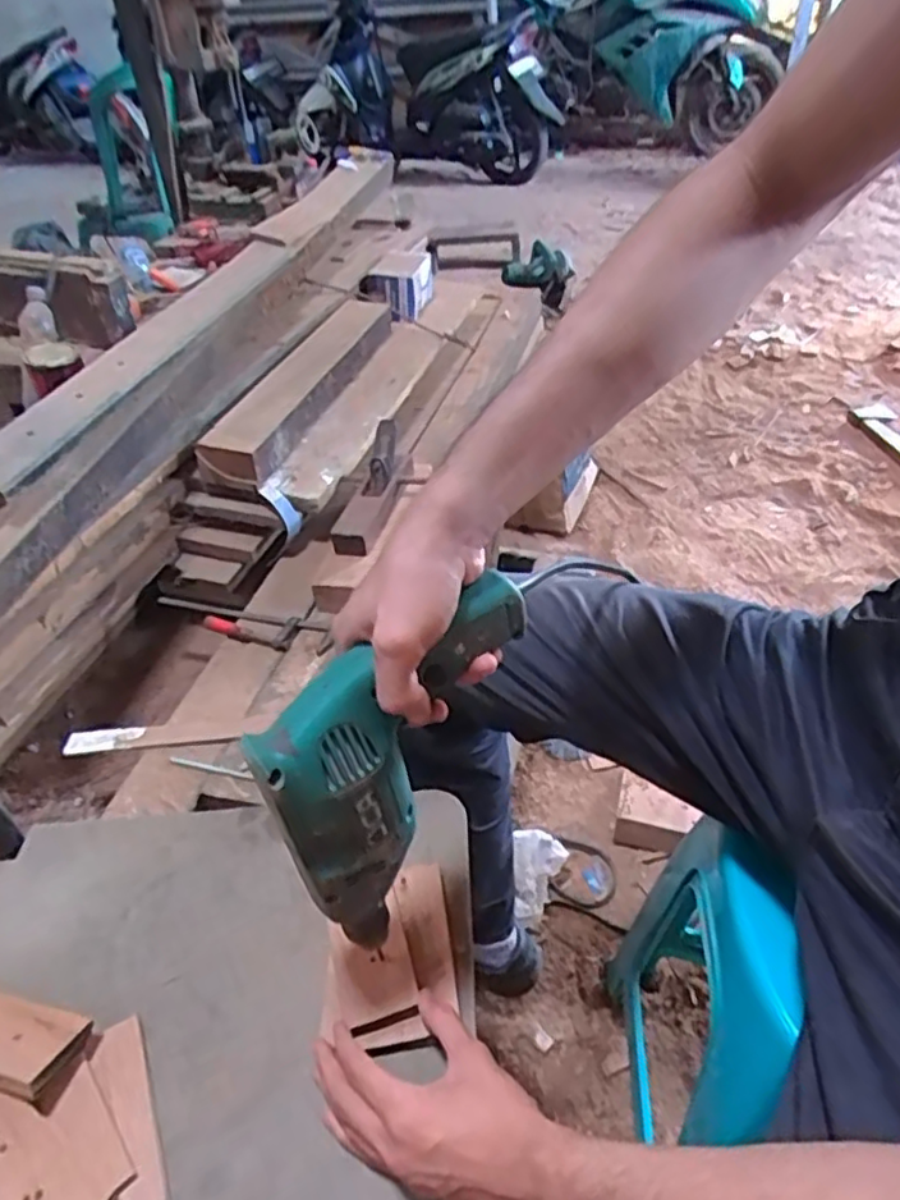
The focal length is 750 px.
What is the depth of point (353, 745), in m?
0.42
